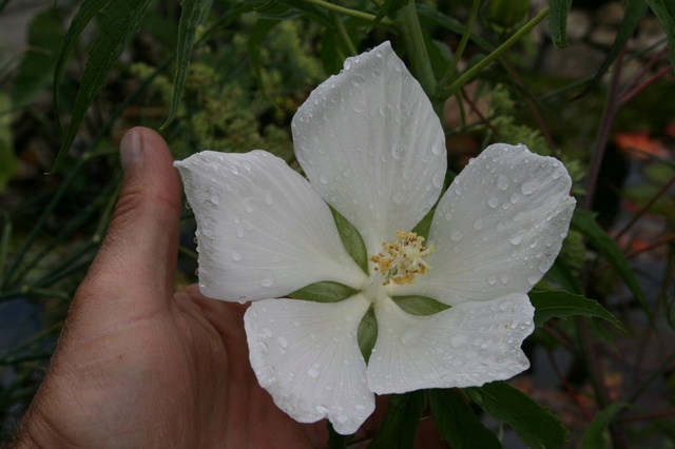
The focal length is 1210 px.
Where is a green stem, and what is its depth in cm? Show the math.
Position in the image: (495, 54)
Edge pixels: (445, 94), (547, 11)
Size in the image = √((547 - 445)² + (94 - 11)²) = 132 px
Actual size ≈ 4.9 cm
Depth = focal length · actual size / size in the image = 1210 · 4.9 / 132 = 44.9 cm
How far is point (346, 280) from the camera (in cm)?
47.7
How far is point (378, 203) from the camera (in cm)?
47.2
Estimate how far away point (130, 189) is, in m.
0.50
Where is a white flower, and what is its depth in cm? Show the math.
Position in the image: (382, 200)
Edge pixels: (198, 238), (556, 254)
Size in the image = √((556 - 198)² + (254 - 238)²) = 358 px
Actual size ≈ 13.1 cm
Depth = focal length · actual size / size in the image = 1210 · 13.1 / 358 = 44.3 cm
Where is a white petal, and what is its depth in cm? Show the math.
Position in the image: (372, 145)
Edge pixels: (355, 57), (391, 238)
Size in the image = √((391 - 355)² + (238 - 57)²) = 185 px
Actual size ≈ 7.0 cm
Depth = focal length · actual size / size in the image = 1210 · 7.0 / 185 = 45.8 cm
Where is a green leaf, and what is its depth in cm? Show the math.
Position in the image: (609, 252)
Edge pixels: (576, 209), (653, 319)
Size in the image = √((653 - 576)² + (319 - 209)²) = 134 px
Actual size ≈ 5.6 cm
Depth = focal length · actual size / size in the image = 1210 · 5.6 / 134 = 50.6 cm
